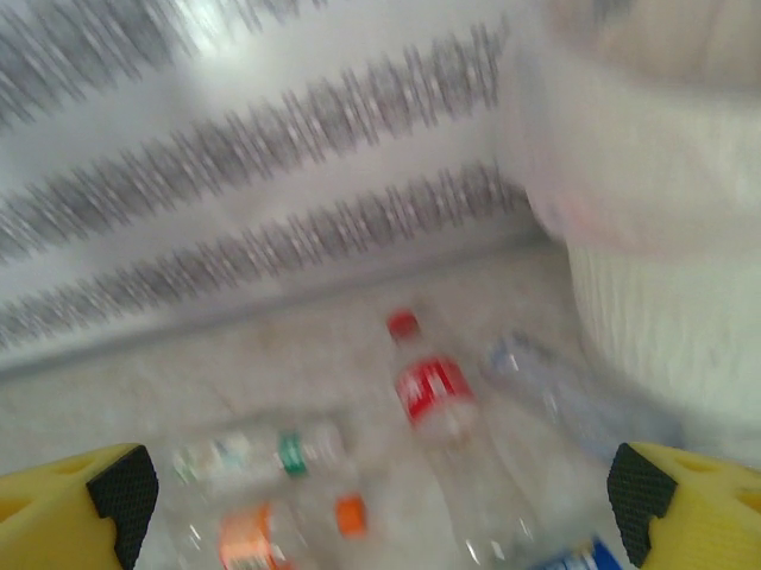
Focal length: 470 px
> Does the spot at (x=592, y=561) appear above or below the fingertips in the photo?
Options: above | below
below
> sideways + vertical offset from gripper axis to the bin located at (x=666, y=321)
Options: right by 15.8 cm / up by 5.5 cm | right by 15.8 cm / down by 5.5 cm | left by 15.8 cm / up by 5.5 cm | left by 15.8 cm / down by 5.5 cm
right by 15.8 cm / down by 5.5 cm
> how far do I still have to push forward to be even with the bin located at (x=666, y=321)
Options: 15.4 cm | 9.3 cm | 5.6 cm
15.4 cm
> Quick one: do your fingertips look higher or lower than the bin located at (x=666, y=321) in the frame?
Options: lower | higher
lower
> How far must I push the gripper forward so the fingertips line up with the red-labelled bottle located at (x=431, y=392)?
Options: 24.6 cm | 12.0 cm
24.6 cm
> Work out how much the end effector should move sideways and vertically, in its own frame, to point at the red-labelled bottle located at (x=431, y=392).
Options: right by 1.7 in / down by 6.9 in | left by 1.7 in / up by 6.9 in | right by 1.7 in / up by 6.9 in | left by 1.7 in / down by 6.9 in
right by 1.7 in / down by 6.9 in
